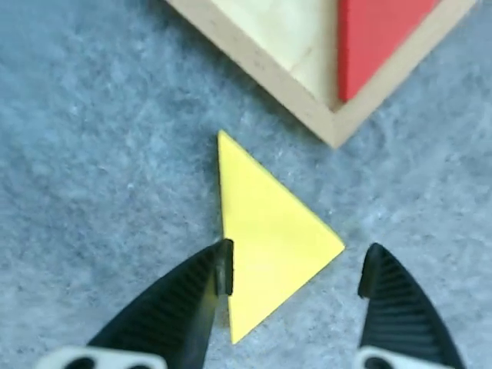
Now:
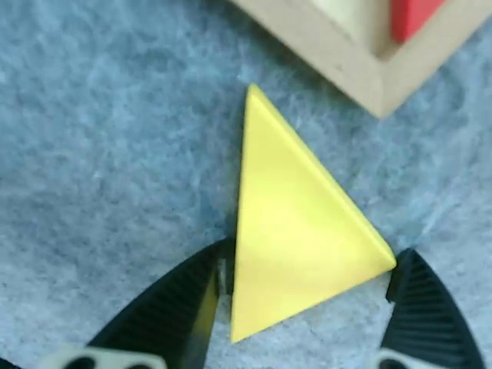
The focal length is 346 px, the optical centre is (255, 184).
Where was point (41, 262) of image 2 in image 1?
[61, 264]
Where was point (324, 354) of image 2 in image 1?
[299, 355]
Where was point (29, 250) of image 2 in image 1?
[54, 252]
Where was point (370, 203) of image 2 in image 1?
[329, 214]
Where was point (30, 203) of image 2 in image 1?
[67, 209]
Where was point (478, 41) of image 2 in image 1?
[389, 106]
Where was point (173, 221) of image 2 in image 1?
[182, 227]
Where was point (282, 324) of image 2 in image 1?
[263, 324]
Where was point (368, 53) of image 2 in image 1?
[325, 108]
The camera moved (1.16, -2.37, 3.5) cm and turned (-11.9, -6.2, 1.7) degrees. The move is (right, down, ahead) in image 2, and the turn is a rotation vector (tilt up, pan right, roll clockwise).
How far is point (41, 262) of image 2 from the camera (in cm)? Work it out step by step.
Match in image 1: (61, 264)
Lens distortion: small
With the camera's turn undone = (61, 264) rotated by (11.9, 6.2, -1.7) degrees = (113, 193)
Shift in x = 113 - 41 = 72 px
Pixels from centre = 113 - 255 = -142 px
Depth = (focal length * move right - pixels from centre * move ahead) / shift = (346 * 1.16 - (-142) * 3.5) / 72 = (401.36 - (-497)) / 72 = 898.36 / 72 = 12.5 cm
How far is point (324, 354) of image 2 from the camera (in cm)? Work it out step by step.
Match in image 1: (299, 355)
Lens distortion: small
With the camera's turn undone = (299, 355) rotated by (11.9, 6.2, -1.7) degrees = (337, 273)
Shift in y = 273 - 354 = -81 px
Pixels from centre = 273 - 184 = 89 px
Depth = (focal length * move down - pixels from centre * move ahead) / shift = (346 * (-2.37) - 89 * 3.5) / (-81) = (-820.02 - 311.5) / (-81) = -1131.52 / (-81) = 14.0 cm
